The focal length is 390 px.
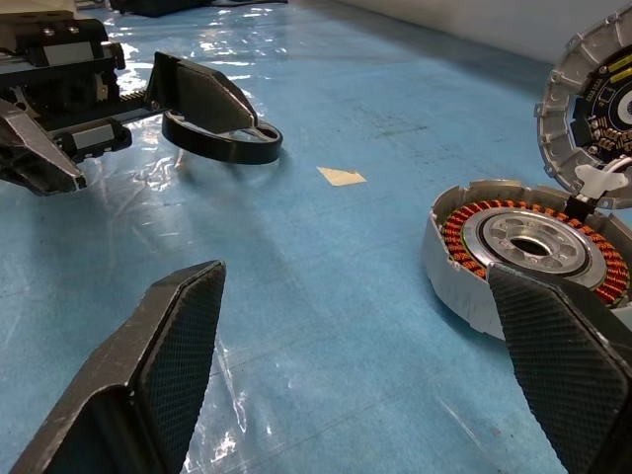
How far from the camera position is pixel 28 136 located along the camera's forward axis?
0.484ft

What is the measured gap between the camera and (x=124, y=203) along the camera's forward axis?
23.9 centimetres

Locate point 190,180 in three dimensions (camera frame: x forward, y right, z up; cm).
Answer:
(26.4, -8.1, 4.0)

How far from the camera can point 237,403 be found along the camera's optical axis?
0.14 meters

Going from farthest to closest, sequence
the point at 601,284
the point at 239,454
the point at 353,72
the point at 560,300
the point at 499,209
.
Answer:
the point at 353,72
the point at 499,209
the point at 601,284
the point at 239,454
the point at 560,300

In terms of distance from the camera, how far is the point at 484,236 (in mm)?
181

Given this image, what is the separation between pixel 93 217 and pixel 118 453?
19.8cm

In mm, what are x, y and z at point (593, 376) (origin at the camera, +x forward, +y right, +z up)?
(64, 47, -23)

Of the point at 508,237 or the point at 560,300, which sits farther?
the point at 508,237

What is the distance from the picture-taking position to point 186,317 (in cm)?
7.7

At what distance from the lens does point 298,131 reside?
1.094ft

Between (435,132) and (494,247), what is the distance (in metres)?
0.19

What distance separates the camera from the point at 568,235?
0.18m

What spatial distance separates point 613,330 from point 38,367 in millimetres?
183

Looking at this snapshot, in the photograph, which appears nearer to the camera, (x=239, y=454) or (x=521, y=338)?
(x=521, y=338)

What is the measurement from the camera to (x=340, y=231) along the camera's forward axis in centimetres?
22.8

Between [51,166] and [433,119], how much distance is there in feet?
1.04

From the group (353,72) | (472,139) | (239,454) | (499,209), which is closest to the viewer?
(239,454)

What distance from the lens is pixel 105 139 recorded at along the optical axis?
0.641 ft

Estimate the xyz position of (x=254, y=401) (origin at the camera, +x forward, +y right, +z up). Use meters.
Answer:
(0.144, -0.021, -0.060)

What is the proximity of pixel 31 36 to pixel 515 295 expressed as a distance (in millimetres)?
210

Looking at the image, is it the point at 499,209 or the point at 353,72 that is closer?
the point at 499,209

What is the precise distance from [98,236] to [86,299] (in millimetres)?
48
